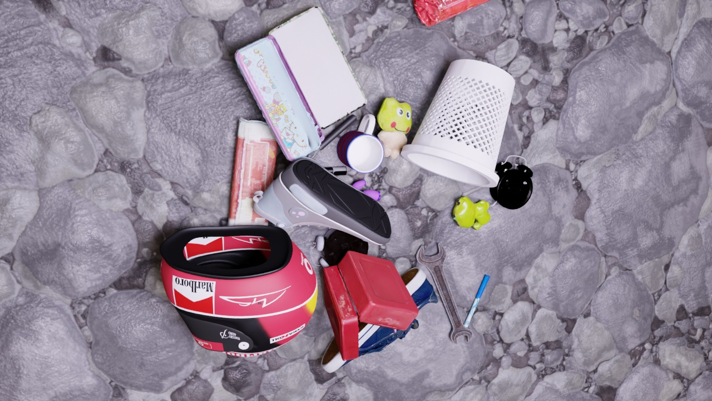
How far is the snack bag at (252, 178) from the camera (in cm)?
97.2
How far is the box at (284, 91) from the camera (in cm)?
91.1
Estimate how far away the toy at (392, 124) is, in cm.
101.4
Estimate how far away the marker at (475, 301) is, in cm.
120.0
